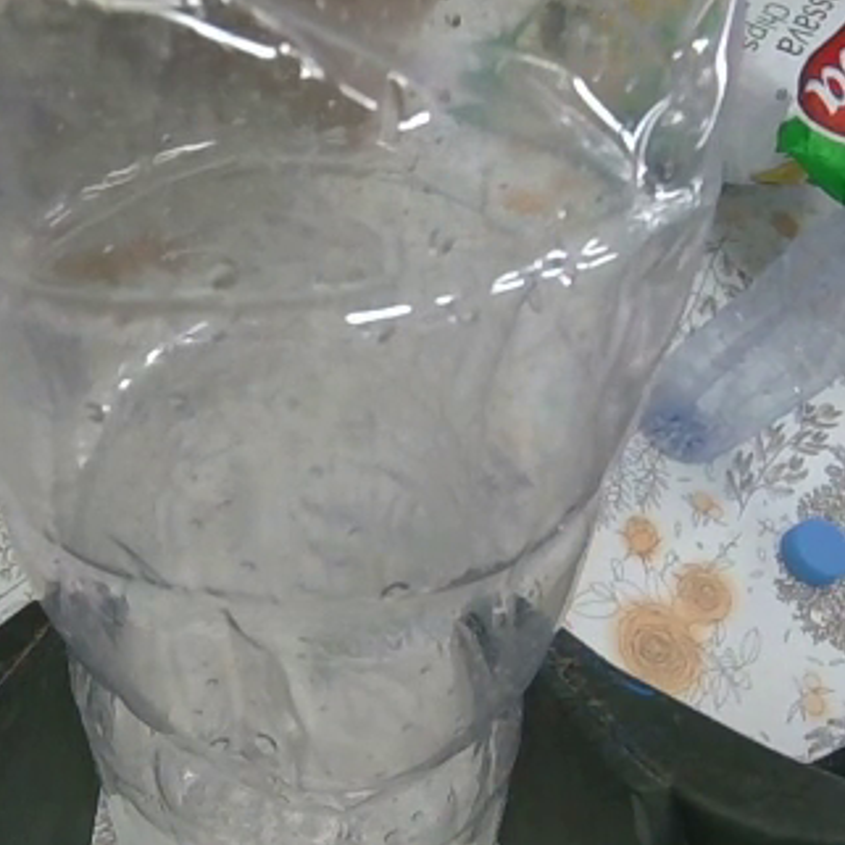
<question>Which border of the frame, right or left, lies nearest the cap at pixel (817, 554)? Answer in JSON.</question>
<answer>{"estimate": "right"}</answer>
<question>Hooking the cap at pixel (817, 554) and towing it rightward across the picture would take it which way, toward the centre or away from the centre? Answer in JSON.</question>
<answer>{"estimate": "away from the centre"}</answer>
